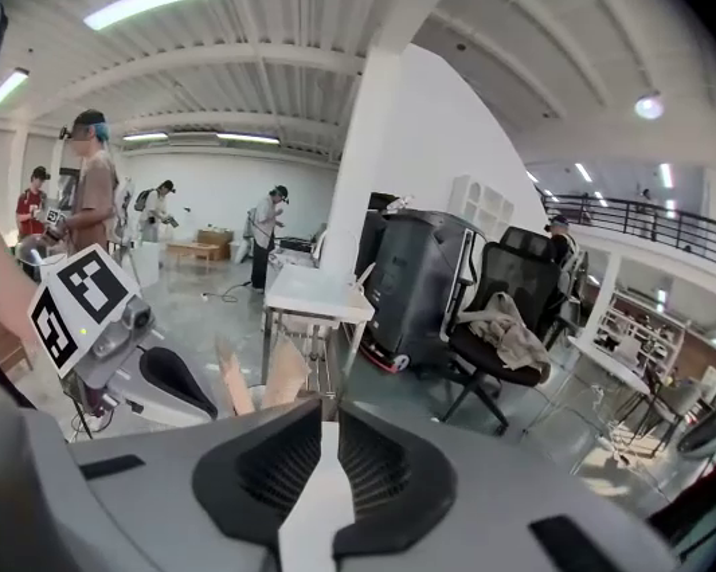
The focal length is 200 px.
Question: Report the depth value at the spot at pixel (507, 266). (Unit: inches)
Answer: about 48 in

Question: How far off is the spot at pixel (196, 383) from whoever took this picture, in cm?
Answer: about 16 cm

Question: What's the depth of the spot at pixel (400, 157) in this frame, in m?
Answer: about 2.27 m

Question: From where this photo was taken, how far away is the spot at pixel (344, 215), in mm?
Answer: about 1459 mm

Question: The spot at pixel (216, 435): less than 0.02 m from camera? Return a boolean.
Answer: false

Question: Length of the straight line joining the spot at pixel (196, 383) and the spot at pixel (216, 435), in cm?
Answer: about 16 cm

